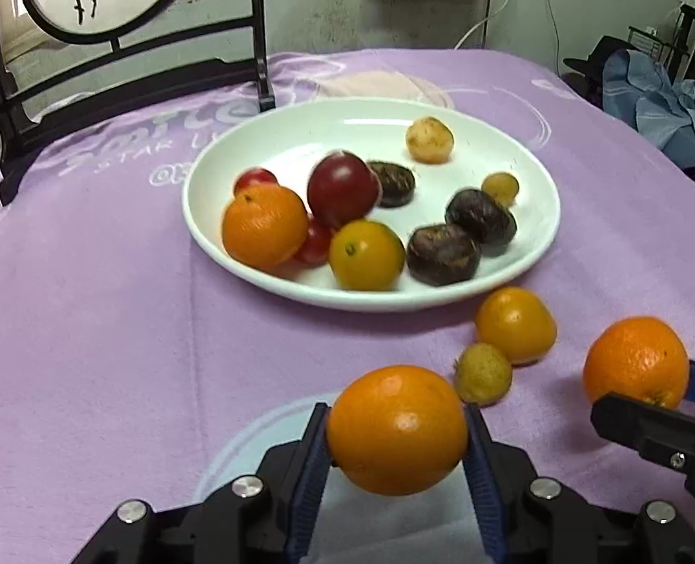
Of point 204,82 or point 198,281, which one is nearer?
point 198,281

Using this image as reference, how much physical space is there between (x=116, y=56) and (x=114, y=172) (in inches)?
6.39

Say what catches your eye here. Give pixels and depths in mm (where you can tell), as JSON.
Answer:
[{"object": "small yellowish fruit", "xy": [482, 372], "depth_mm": 159}, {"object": "white plate", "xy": [536, 224]}, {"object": "yellow-orange fruit", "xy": [515, 325], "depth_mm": 167}]

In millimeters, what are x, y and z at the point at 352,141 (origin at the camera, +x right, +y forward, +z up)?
(2, 333, 124)

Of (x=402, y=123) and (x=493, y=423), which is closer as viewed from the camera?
(x=493, y=423)

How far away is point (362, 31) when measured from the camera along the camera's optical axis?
0.947 meters

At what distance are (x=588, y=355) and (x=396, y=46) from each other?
111.7 cm

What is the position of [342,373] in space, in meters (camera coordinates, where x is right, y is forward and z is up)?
(-0.003, 0.186, -0.043)

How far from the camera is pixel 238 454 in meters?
0.158

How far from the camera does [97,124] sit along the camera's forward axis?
1.370ft

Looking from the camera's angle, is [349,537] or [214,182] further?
[214,182]

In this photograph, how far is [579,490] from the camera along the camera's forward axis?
0.136 m

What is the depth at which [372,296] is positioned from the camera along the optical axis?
0.571 feet

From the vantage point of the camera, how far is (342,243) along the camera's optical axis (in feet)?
0.615

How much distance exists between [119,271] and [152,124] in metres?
0.247

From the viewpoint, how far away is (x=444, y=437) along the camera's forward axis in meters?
0.095

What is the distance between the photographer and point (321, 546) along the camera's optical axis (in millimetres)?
131

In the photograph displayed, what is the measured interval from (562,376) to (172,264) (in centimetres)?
23.8
